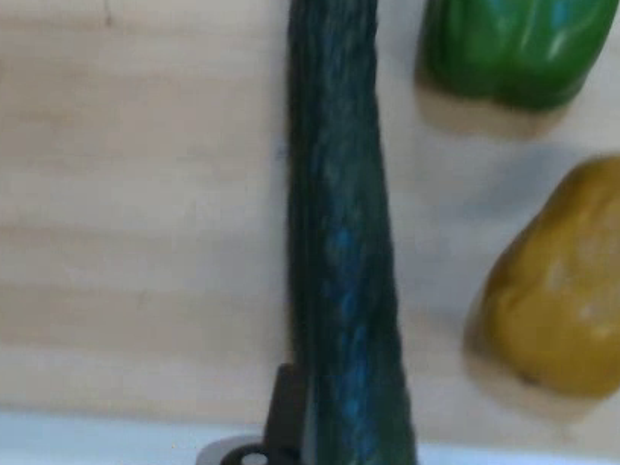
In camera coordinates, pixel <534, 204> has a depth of 14 in.
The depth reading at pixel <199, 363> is 14 in.
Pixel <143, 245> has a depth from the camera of 14 in.
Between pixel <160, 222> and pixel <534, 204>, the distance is 6 in.
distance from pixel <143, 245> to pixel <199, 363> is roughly 2 in
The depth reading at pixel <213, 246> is 14 in.
